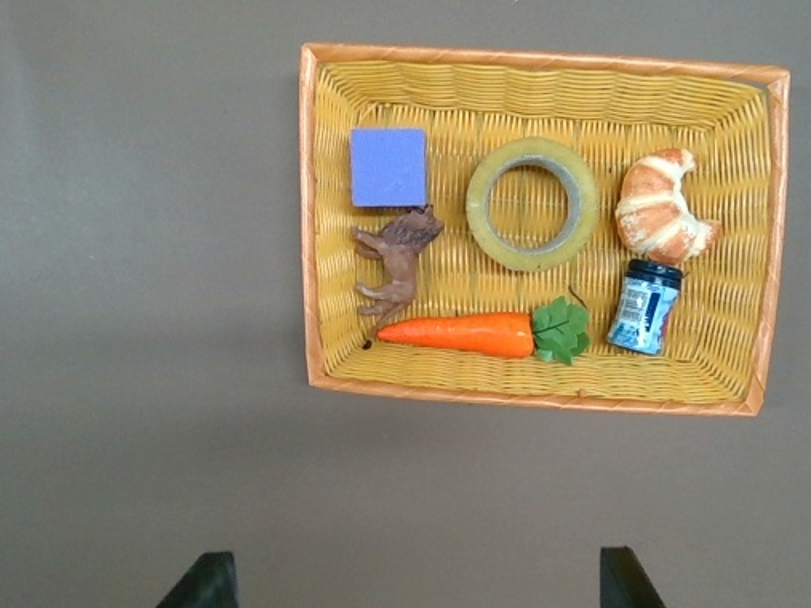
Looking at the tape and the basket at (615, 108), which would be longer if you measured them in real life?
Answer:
the basket
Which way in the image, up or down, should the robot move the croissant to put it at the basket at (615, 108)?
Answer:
up
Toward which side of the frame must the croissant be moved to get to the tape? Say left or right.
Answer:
left
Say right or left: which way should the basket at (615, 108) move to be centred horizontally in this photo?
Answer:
left
